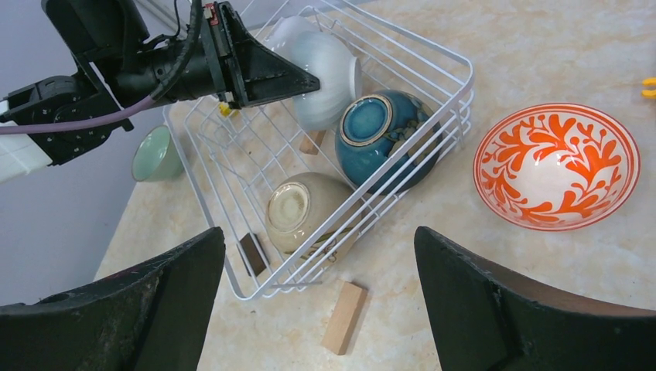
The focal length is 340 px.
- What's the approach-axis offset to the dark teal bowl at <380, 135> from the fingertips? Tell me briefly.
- 0.173 metres forward.
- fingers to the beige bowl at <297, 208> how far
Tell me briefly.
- 0.213 metres from the fingertips.
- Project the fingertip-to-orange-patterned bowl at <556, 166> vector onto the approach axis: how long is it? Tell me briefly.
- Around 0.134 metres forward.
